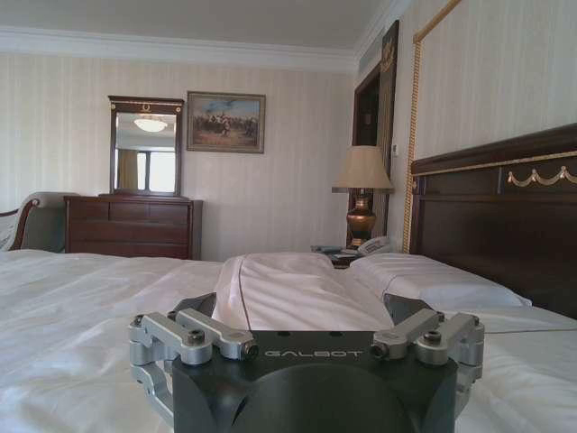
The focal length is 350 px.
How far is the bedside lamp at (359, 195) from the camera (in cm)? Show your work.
True size ~ 56.7 cm
Edge pixels: (348, 224), (379, 148)
Apparent size = sqrt((379 - 348)**2 + (224 - 148)**2) = 82 px
Depth = focal length * true size / apparent size = 350 * 56.7 / 82 = 242.0 cm
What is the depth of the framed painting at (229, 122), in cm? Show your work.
True size ~ 77.4 cm
Edge pixels: (187, 120), (263, 124)
Apparent size = sqrt((263 - 187)**2 + (124 - 120)**2) = 76 px
Depth = focal length * true size / apparent size = 350 * 77.4 / 76 = 356.4 cm
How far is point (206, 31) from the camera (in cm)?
332.5
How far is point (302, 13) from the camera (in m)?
2.954
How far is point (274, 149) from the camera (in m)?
3.692
